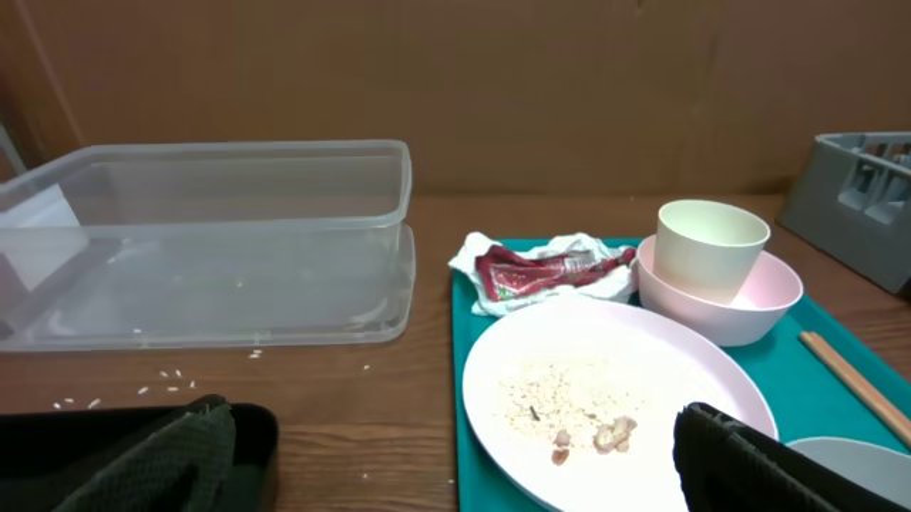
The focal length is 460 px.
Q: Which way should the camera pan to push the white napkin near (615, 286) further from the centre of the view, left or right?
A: left
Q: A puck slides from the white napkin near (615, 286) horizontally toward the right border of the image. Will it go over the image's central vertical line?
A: no
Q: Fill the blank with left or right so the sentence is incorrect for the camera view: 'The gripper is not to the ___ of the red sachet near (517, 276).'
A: left
